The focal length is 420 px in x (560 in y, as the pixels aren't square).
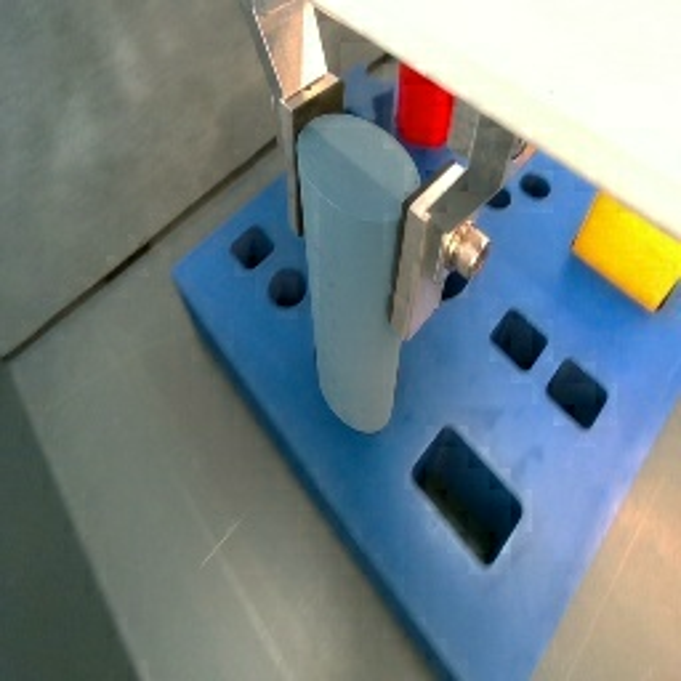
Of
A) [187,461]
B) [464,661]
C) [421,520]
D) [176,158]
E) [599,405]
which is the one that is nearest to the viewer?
[464,661]

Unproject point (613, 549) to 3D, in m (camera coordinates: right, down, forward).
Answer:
(0.146, 0.080, 0.214)

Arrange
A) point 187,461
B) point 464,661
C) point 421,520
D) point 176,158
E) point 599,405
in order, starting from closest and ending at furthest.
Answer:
point 464,661, point 421,520, point 599,405, point 187,461, point 176,158

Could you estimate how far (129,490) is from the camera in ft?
0.789

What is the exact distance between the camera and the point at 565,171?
0.261m

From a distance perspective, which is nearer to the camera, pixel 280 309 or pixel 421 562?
pixel 421 562

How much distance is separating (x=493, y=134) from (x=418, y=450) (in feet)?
0.380

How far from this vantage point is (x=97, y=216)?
0.300 m

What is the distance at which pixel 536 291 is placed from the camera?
224 millimetres

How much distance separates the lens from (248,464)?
244 millimetres

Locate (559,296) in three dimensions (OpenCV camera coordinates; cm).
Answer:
(12.2, -1.9, 22.2)

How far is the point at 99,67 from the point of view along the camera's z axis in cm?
29.3

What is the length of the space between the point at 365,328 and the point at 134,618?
17.0cm

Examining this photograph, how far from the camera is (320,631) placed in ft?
0.673

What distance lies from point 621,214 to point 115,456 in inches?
11.63

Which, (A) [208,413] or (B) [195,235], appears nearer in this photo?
(A) [208,413]

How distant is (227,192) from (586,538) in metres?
0.300

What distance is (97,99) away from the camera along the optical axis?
0.294 meters

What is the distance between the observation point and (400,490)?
18.3 centimetres

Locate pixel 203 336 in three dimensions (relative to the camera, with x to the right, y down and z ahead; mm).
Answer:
(-82, -3, 266)

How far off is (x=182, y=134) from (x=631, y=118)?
1.061 feet

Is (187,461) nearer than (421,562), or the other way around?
(421,562)

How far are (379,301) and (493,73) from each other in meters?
0.075
